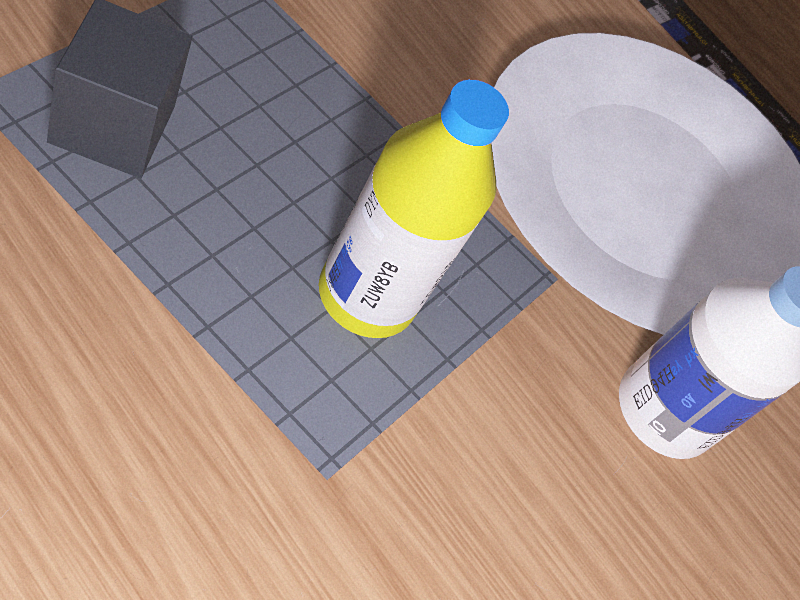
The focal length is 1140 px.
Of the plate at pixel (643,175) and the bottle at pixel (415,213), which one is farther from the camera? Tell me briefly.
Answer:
Farther: the plate
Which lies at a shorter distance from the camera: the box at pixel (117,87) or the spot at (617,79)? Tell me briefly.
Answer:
That's the box at pixel (117,87).
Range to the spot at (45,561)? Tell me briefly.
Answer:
Close to 54.5 cm.
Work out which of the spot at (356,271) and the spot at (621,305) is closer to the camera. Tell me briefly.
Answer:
Should be the spot at (356,271).
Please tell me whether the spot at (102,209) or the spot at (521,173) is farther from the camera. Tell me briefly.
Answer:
The spot at (521,173), I'd say.
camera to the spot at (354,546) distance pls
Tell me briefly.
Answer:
Around 60.1 cm.
